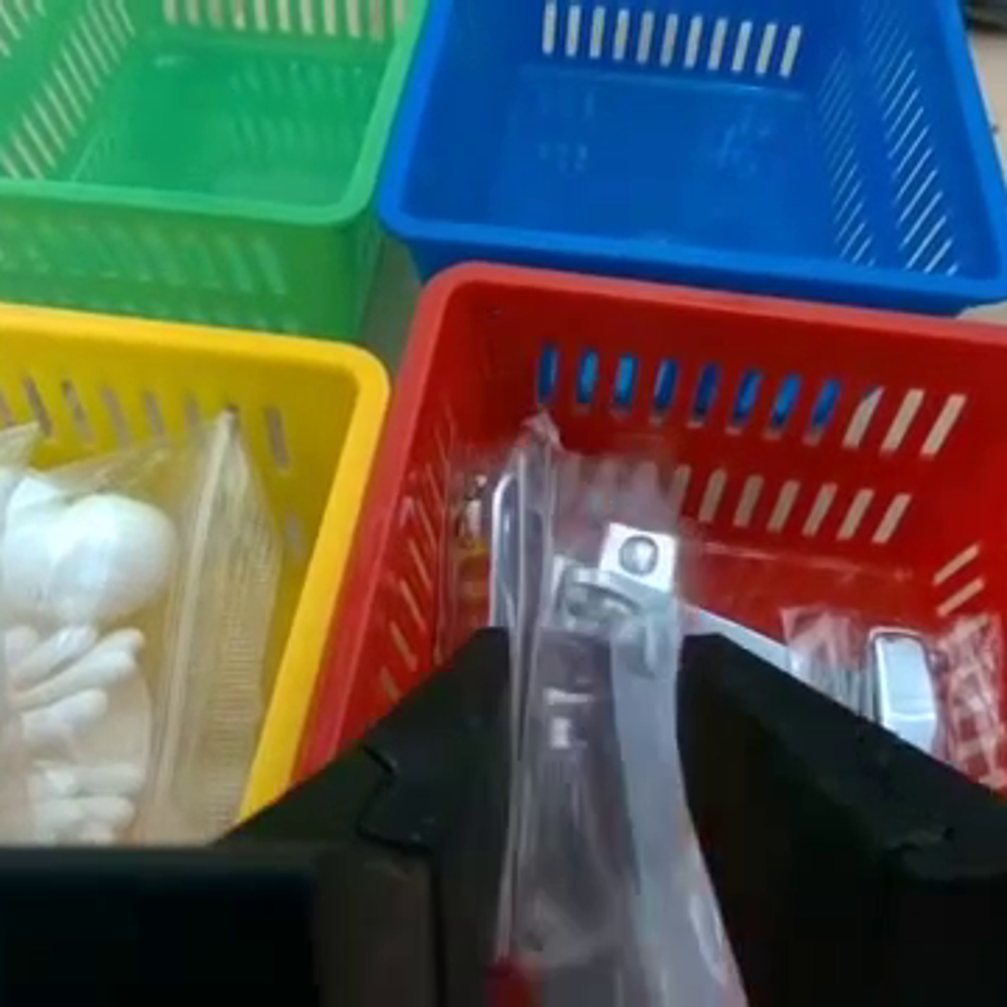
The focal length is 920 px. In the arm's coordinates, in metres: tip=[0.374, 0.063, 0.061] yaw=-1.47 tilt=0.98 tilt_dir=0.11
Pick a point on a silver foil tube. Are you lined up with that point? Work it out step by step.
Silver foil tube: pixel (588, 661)
Where the gripper would land if lowered straight down: (572, 772)
Error right in the picture ≈ 0.004 m
Error up in the picture ≈ 0.017 m
Picture right, in the arm's axes = (cos(yaw), sin(yaw)) = (cos(-1.47), sin(-1.47)) = (0.101, -0.995)
Picture up, in the arm's axes = (-sin(yaw), cos(yaw)) = (0.995, 0.101)
Move = error right · picture right + error up · picture up = 0.004 · (0.101, -0.995) + 0.017 · (0.995, 0.101) = (0.017, -0.002) m
Goal = tip + move = (0.374, 0.063) + (0.017, -0.002) = (0.391, 0.061) m
Distance to move = √(0.017² + (-0.002)²) = 0.017 m
Lined up (within 0.02 m)? 0.017 < 0.02, so yes
